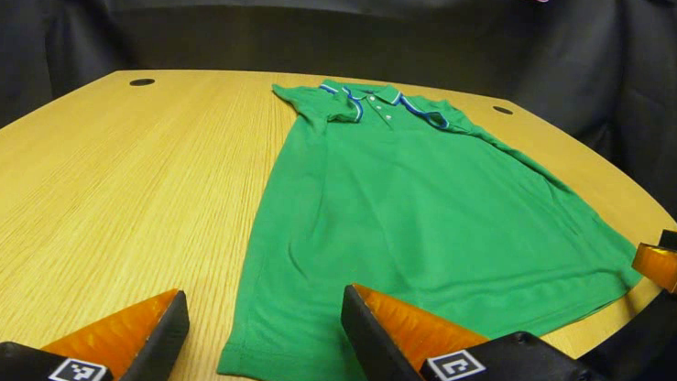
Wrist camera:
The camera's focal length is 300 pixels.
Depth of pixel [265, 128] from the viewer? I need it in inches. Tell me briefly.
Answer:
Roughly 14.2 inches from the viewpoint.
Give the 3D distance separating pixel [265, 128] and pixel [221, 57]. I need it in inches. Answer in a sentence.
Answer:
It's about 16.2 inches.
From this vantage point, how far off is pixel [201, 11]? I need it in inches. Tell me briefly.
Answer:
Roughly 20.0 inches.
